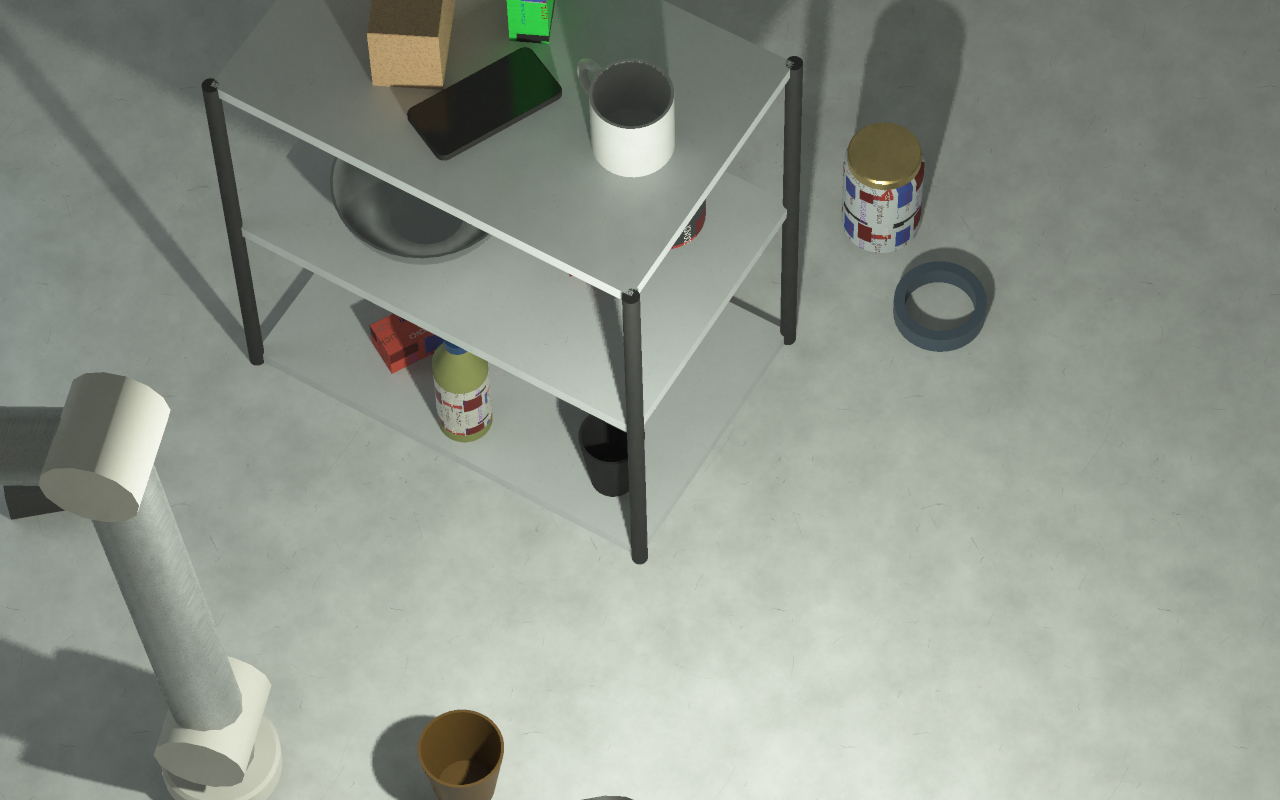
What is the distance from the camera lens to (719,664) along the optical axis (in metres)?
4.671

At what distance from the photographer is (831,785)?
15.088 ft

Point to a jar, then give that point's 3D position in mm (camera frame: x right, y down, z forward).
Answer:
(882, 187), at (257, -225, 4808)

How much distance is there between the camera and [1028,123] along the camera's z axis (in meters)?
5.003

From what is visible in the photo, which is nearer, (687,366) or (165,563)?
(165,563)

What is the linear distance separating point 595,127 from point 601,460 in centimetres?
55.6

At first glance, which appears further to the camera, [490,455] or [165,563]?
[490,455]

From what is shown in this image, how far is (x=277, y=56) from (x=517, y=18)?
24.0 cm

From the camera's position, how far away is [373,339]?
4839mm

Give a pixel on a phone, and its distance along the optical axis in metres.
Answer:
(484, 103), 4.393 metres

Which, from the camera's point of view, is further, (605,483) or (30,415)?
(605,483)

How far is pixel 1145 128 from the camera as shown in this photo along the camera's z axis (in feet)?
16.395

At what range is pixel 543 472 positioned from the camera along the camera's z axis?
477.1cm

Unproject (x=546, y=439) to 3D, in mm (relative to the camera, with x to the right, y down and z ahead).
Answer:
(-99, 42, 4792)

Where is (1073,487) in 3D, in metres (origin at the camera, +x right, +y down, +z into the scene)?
(0.456, 0.092, 4.770)

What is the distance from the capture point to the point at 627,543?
472.7 cm

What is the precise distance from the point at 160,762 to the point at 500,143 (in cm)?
71.4

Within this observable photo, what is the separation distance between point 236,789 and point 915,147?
0.995 m

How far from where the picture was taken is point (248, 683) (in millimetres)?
4513
